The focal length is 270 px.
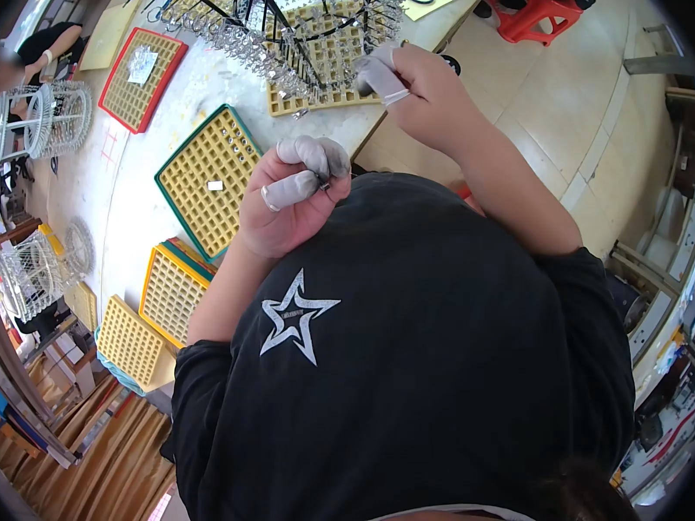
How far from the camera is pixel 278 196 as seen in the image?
0.567 ft

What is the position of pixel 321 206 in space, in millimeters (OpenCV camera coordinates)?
(-22, -46, 224)

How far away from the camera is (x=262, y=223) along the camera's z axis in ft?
0.610

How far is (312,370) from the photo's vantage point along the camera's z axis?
0.561 ft

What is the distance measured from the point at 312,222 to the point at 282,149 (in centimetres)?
7.0

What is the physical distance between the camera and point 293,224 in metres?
0.223

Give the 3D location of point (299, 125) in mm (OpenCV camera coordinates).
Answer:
(-95, -275, 489)

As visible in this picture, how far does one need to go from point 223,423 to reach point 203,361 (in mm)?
110

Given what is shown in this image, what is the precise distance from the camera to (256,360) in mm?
185

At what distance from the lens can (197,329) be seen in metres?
0.275

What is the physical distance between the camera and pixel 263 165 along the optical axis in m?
0.192

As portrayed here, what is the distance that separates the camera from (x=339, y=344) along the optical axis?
17.6cm

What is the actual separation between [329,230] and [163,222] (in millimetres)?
597

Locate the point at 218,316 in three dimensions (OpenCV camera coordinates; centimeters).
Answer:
(-13.6, 6.0, 25.5)

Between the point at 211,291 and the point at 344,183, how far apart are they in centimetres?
19.2

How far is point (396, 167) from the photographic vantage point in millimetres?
1224

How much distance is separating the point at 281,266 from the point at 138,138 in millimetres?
665

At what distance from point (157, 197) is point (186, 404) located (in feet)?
1.906
